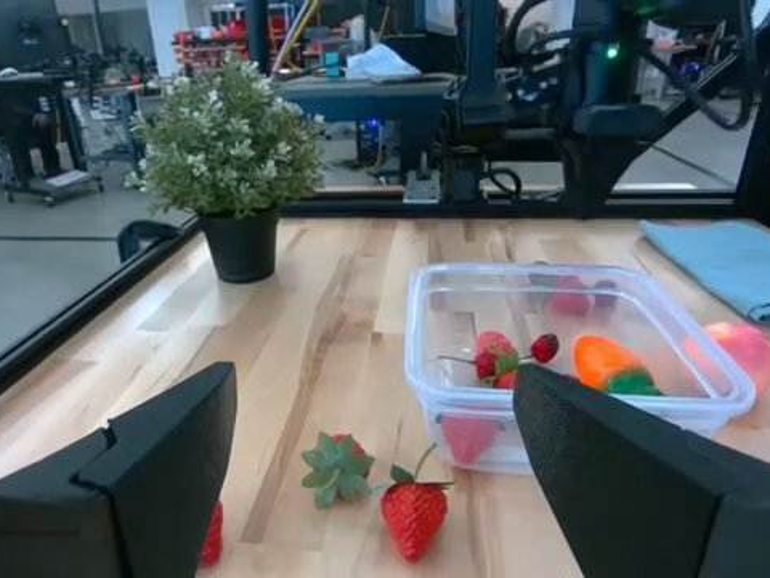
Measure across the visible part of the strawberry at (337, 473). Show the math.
Physical size ≈ 3.4 cm
Edges: (337, 434), (337, 496)
Size in the image = 496 - 434 = 62 px
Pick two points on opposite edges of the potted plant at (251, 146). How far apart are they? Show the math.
Physical size ≈ 13.5 cm
Edges: (192, 210), (291, 103)
Size in the image = √((291 - 192)² + (210 - 103)²) = 146 px
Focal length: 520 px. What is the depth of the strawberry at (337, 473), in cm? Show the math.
Depth = focal length · physical size / size in the image = 520 · 3.4 / 62 = 28.5 cm
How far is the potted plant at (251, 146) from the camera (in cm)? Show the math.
Depth = focal length · physical size / size in the image = 520 · 13.5 / 146 = 48.1 cm
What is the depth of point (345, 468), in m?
0.284
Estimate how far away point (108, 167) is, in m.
3.918
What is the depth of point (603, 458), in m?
0.077
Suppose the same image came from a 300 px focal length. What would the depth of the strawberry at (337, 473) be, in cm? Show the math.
Depth = focal length · physical size / size in the image = 300 · 3.4 / 62 = 16.5 cm
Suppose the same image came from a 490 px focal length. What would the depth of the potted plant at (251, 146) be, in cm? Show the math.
Depth = focal length · physical size / size in the image = 490 · 13.5 / 146 = 45.3 cm
